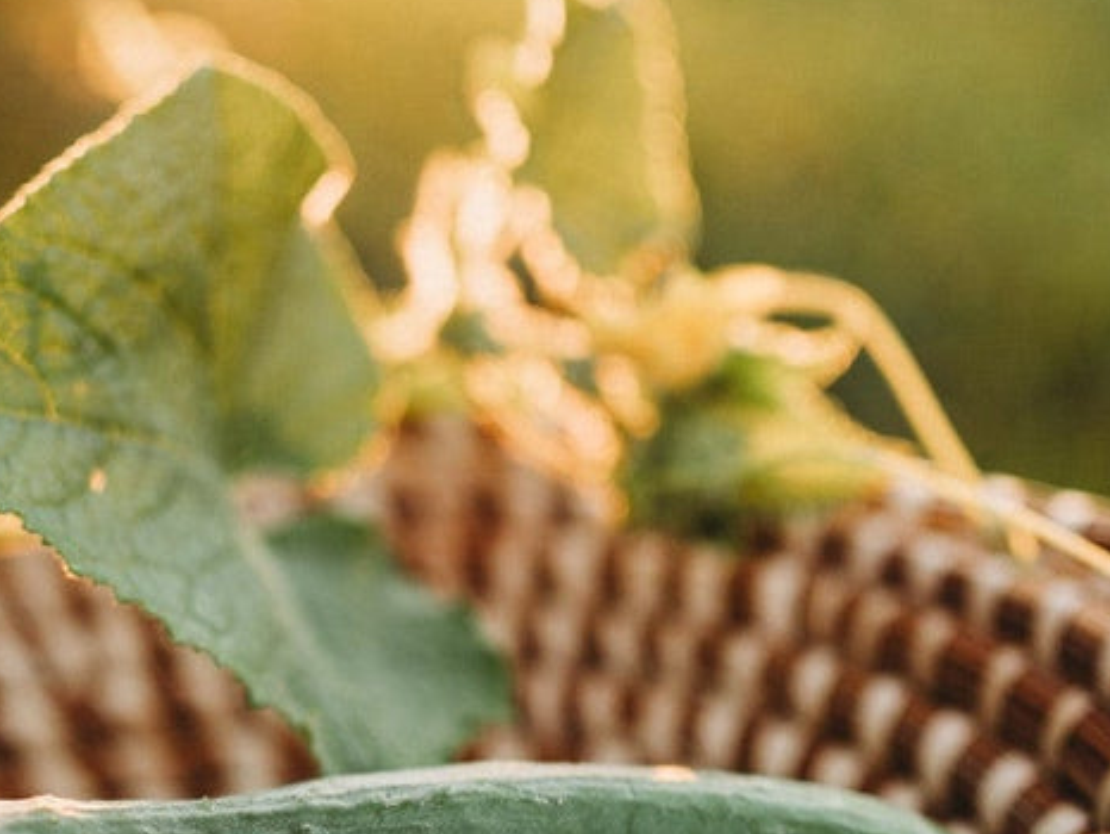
Seen from the camera, the cucumber leaf at (184, 406) lies at a depth of 33.6 centimeters.
